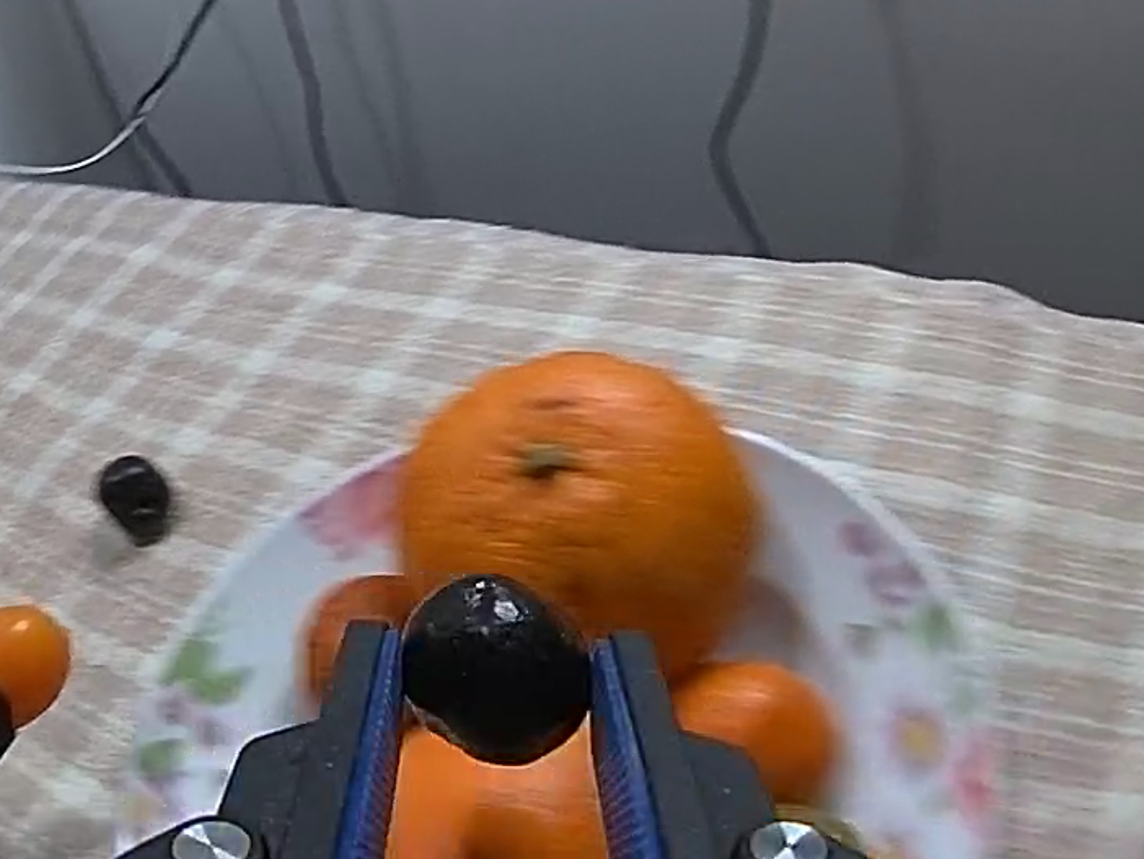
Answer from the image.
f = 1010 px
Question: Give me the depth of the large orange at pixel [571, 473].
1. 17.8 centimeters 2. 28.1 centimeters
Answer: 1

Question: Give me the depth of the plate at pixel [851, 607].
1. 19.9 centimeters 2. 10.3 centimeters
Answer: 1

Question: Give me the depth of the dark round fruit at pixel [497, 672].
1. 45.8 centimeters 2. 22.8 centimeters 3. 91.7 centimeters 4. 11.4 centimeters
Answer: 4

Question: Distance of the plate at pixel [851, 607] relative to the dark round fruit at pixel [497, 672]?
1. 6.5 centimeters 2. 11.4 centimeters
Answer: 2

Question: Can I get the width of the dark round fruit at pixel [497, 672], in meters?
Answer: 0.024 meters.

